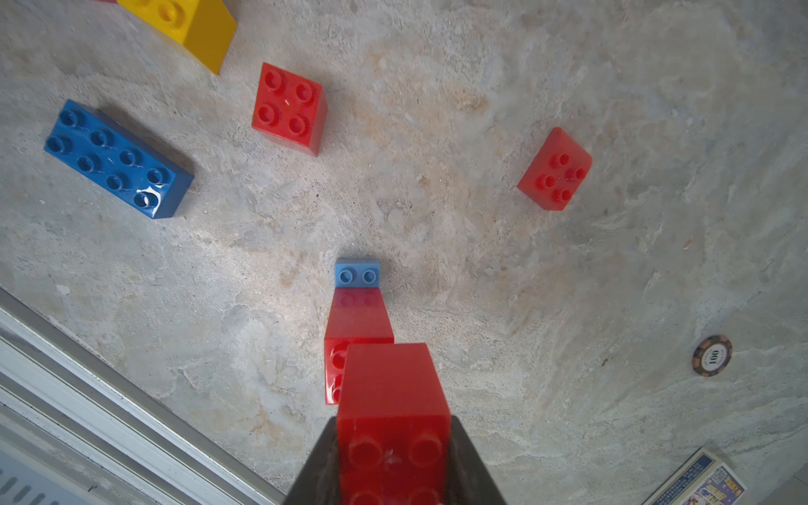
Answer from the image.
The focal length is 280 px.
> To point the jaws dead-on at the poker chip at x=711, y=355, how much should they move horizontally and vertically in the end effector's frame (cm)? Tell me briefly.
Go 31.4 cm to the right and 11.0 cm down.
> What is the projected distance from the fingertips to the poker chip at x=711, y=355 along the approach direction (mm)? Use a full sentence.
The fingertips would draw even with the poker chip at x=711, y=355 after a forward move of 153 mm.
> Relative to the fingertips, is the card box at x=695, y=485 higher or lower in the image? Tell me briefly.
In the image, the card box at x=695, y=485 appears lower than the fingertips.
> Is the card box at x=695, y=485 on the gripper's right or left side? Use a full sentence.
To center on the card box at x=695, y=485, the arm must translate right.
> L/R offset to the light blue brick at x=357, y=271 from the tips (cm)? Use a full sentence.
Centering the tool tip on the light blue brick at x=357, y=271 calls for a sideways translation of 2.7 cm to the left.
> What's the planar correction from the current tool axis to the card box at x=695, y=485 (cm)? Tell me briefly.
Move 31.4 cm to the right and 23.3 cm down.
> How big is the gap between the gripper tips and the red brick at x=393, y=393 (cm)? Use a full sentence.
Distance from the claw tips to the red brick at x=393, y=393 is estimated at 1.8 cm.
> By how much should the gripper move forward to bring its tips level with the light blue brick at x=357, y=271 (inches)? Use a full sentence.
Measured along the approach axis, the fingertips are short of the light blue brick at x=357, y=271 by 4.5 in.
